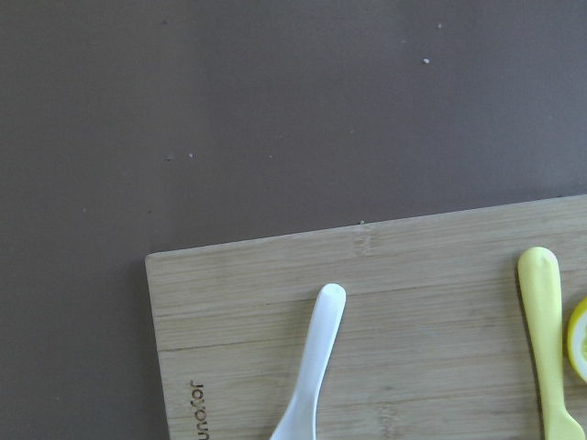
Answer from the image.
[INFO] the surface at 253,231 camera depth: 0.286 meters
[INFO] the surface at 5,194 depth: 0.310 meters
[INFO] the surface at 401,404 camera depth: 0.257 meters
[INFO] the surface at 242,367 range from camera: 0.270 meters
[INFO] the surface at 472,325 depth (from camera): 0.251 meters
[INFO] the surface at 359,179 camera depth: 0.276 meters
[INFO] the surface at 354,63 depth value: 0.276 meters
